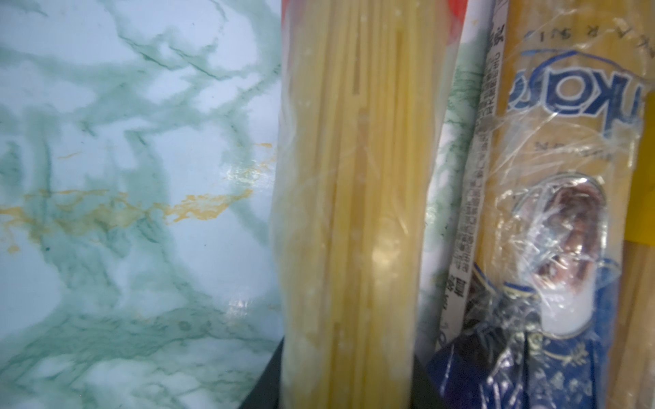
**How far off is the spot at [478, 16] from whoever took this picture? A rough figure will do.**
12 centimeters from the camera.

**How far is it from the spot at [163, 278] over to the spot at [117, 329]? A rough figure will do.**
It comes to 3 centimeters.

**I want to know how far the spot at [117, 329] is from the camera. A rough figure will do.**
It's 10 centimeters away.

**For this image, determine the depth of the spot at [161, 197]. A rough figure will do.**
10 centimeters or so.

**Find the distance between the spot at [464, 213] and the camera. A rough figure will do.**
About 11 centimeters.

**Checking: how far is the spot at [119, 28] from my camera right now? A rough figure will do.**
10 centimeters or so.

